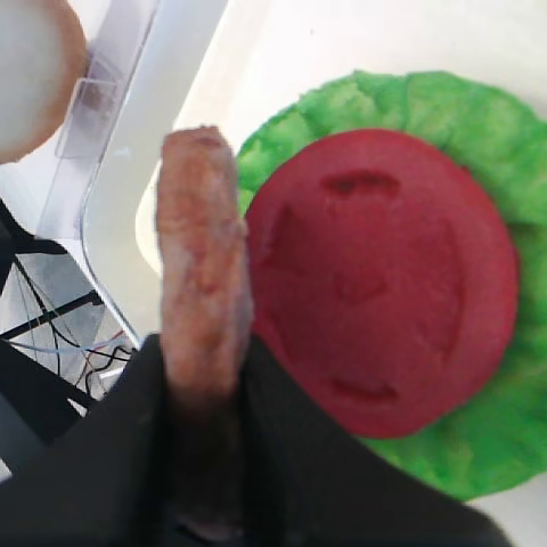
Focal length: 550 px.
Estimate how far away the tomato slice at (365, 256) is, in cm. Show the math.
Physical size: about 7.9 cm
Edge pixels: (288, 162), (476, 392)
Size in pixels = sqrt((476 - 288)^2 + (392 - 162)^2) = 297 px
Depth = focal length * physical size / size in pixels = 550 * 7.9 / 297 = 14.6 cm
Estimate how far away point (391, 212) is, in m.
0.144
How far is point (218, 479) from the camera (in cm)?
10.0
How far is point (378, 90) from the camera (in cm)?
15.2
